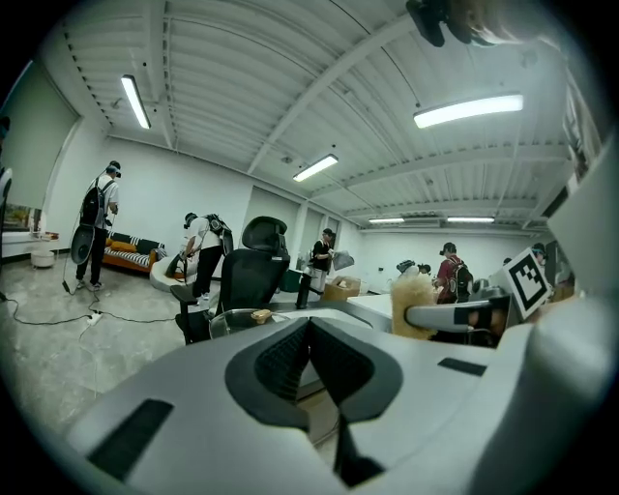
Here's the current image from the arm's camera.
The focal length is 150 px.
Please report the distance between the lens and the lid at pixel (242, 318). [m] Round it.
roughly 0.5 m
The spot at pixel (364, 269) farther than the spot at pixel (294, 278) by? [m] Round it.
roughly 1.2 m
The spot at pixel (420, 245) — depth? [m] Round it.
roughly 3.7 m
what is distance between the lid at pixel (242, 318) and the spot at pixel (391, 209)
[m] Round it.
roughly 4.3 m
